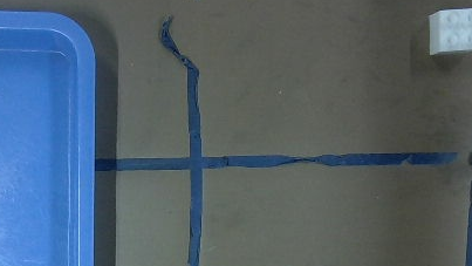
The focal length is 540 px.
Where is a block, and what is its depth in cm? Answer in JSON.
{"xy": [455, 27], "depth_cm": 42.4}
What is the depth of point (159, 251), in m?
0.468
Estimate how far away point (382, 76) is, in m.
0.449
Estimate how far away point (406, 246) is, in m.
0.468
